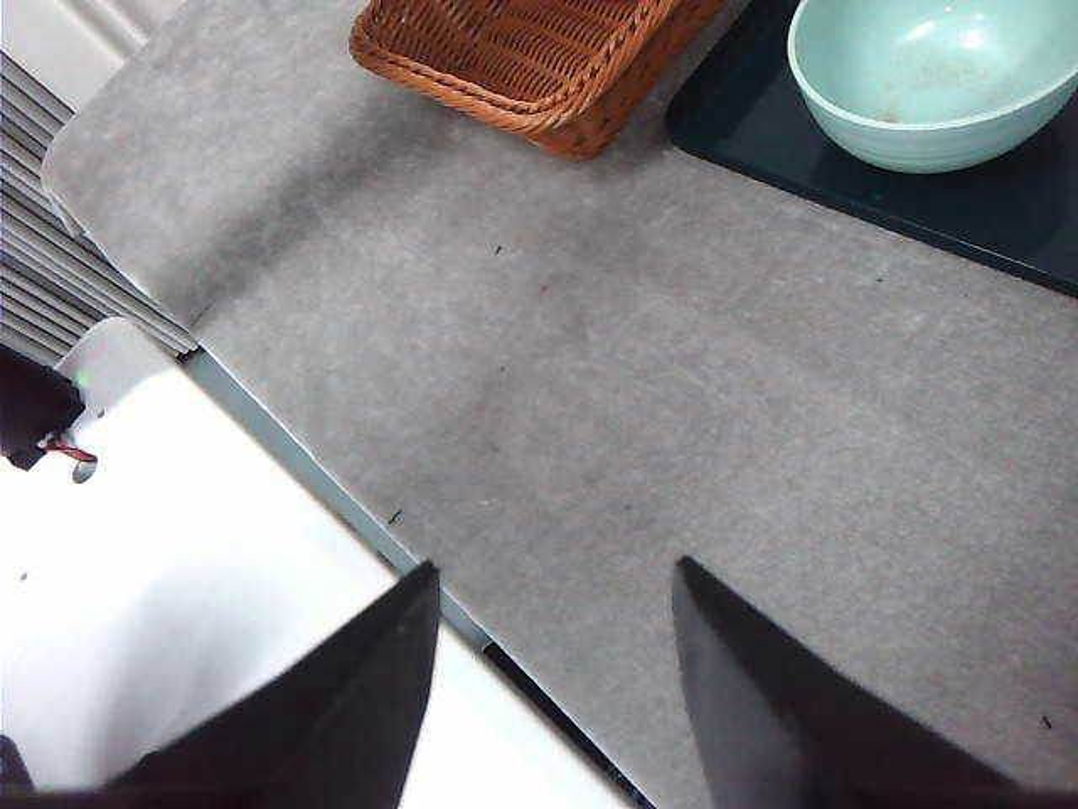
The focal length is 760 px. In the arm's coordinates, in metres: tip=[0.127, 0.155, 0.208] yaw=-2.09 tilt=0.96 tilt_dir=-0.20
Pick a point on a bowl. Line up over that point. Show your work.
Bowl: at (927, 86)
Spot straight below the gripper: (764, 727)
Error right in the image ≈ 0.112 m
Error up in the image ≈ 0.274 m
Image right, in the arm's axes = (cos(yaw), sin(yaw)) = (cos(-2.09), sin(-2.09)) = (-0.496, -0.868)
Image up, in the arm's axes = (-sin(yaw), cos(yaw)) = (0.868, -0.496)
Move = error right * image right + error up * image up = 0.112 * (-0.496, -0.868) + 0.274 * (0.868, -0.496) = (0.182, -0.233) m
Goal = tip + move = (0.127, 0.155) + (0.182, -0.233) = (0.309, -0.078) m
Length of the move = sqrt(0.182^2 + (-0.233)^2) = 0.296 m
Lined up before the move (within 0.02 m)? 0.296 >= 0.02, so no
